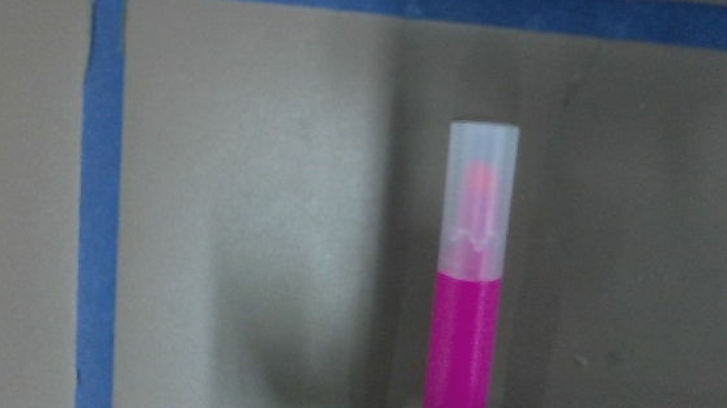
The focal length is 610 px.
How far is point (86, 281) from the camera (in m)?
0.153
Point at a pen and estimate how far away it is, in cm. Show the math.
Location: (483, 148)
Edge pixels: (431, 334), (493, 341)
Size in pixels = sqrt((493 - 431)^2 + (341 - 334)^2) = 62 px
True size ≈ 1.5 cm
Distance = focal length * true size / size in pixels = 610 * 1.5 / 62 = 14.8 cm
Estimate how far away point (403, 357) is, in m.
0.155
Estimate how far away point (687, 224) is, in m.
0.148
